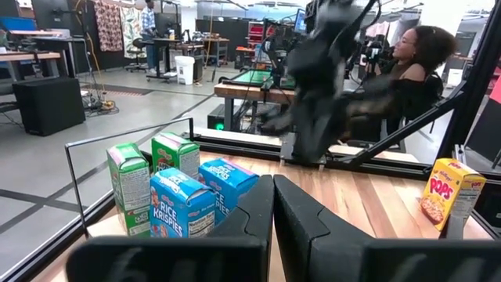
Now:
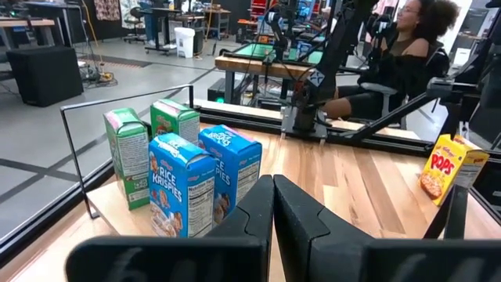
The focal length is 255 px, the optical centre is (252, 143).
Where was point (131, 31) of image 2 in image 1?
[133, 61]
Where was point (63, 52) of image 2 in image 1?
[67, 83]
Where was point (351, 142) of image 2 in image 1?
[350, 167]
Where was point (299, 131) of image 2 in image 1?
[298, 158]
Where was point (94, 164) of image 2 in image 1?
[94, 194]
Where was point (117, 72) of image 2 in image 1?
[119, 100]
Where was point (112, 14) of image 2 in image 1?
[115, 45]
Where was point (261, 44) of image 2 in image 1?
[258, 70]
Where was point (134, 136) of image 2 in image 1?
[136, 171]
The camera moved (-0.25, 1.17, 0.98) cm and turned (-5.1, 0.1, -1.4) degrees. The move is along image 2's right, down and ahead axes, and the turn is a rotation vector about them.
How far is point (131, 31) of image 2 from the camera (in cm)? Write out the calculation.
In image 1: (133, 61)
Lens distortion: small
Without the rotation = (133, 61) rotated by (5.1, -0.1, 1.4) degrees = (131, 32)
Parallax in y = 32 - 31 = 1 px, too small to triangulate
Estimated depth ≈ 512.0 cm
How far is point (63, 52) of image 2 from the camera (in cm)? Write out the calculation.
In image 1: (67, 83)
Lens distortion: small
Without the rotation = (67, 83) rotated by (5.1, -0.1, 1.4) degrees = (63, 54)
Parallax in y = 54 - 52 = 2 px, too small to triangulate
Estimated depth ≈ 261.7 cm
